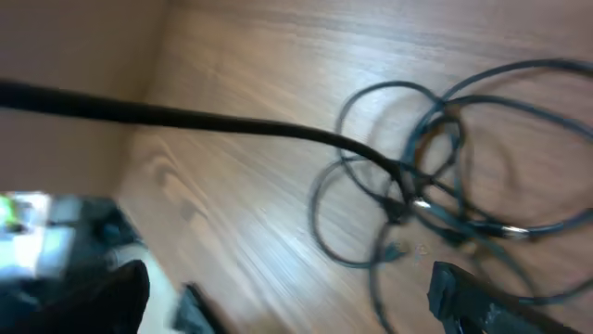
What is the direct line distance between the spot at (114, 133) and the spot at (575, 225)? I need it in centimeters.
83.3

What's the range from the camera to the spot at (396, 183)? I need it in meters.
0.331

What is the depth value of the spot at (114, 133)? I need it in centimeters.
72.7

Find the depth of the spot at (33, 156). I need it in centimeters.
64.0

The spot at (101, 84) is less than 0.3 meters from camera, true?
no

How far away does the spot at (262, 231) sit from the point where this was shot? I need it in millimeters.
453

